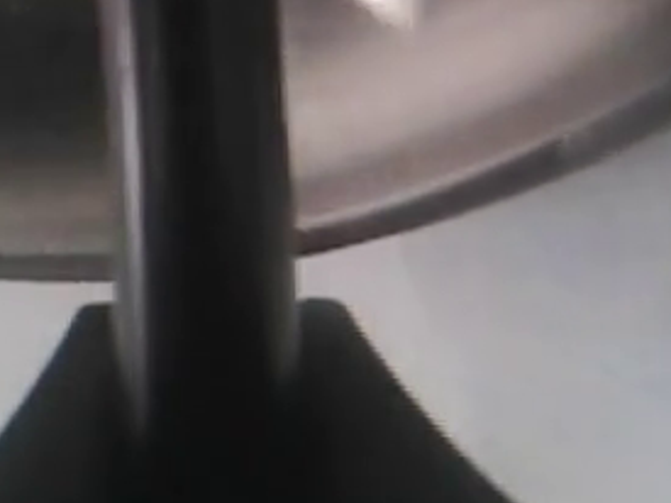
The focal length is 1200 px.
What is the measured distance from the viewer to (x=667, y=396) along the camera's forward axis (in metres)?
0.138

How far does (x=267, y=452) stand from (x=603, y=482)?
0.201 feet

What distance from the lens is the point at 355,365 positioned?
0.101 metres

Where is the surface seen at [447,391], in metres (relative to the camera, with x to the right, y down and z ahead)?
(0.013, 0.016, 0.146)

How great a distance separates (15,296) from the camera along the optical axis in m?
0.156

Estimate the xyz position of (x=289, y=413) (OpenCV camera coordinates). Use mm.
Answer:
(-4, 13, 99)

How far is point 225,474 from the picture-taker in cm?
9.7

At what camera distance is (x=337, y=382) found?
98 mm

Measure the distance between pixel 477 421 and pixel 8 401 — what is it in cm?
6.4

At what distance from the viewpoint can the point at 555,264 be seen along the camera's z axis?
0.133m

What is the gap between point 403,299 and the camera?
0.140m

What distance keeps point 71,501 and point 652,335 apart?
7.4cm

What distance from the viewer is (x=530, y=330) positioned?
0.138m

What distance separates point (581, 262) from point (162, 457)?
55 millimetres

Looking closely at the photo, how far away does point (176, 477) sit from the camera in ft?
0.317

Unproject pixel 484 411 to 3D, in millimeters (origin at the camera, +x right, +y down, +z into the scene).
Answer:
(17, 18, 146)

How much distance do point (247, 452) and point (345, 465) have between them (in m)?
0.014
